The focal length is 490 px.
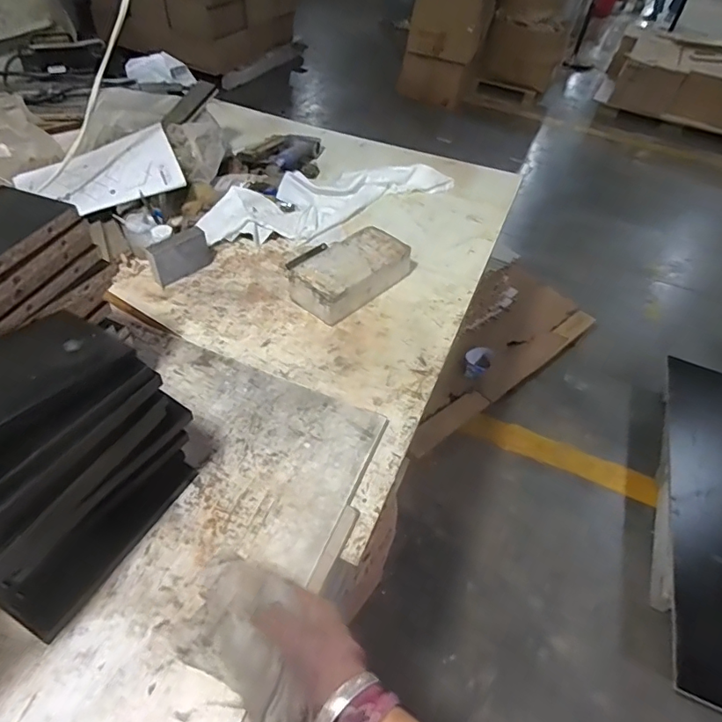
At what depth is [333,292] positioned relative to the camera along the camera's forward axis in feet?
2.521

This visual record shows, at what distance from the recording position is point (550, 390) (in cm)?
188.0

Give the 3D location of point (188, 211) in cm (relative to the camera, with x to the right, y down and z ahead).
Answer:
(-34.3, -29.8, 97.0)

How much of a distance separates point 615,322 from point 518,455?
1009 millimetres

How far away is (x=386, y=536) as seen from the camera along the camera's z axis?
1100 mm

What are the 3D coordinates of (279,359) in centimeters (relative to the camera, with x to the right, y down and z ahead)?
(-12.5, -0.3, 74.9)

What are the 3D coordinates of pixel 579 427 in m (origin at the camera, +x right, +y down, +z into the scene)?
(0.776, 0.237, 1.750)

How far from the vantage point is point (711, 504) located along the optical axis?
4.982ft

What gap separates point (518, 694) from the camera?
130.2cm

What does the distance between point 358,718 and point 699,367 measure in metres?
2.072

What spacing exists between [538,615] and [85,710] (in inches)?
48.65

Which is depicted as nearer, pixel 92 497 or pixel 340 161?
pixel 92 497

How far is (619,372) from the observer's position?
2.035m

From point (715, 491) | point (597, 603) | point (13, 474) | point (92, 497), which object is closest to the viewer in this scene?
point (13, 474)

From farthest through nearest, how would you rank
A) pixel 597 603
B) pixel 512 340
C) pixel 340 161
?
pixel 512 340 > pixel 597 603 > pixel 340 161

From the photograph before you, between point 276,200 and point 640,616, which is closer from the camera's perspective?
point 276,200

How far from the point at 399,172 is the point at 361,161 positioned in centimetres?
16.2

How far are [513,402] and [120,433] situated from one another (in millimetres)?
1641

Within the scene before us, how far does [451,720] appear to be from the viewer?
1169 millimetres

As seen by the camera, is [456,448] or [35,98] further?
[456,448]

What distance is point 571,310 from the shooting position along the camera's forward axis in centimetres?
219.5

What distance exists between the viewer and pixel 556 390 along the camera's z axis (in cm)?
187.9

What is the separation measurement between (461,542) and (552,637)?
0.334m
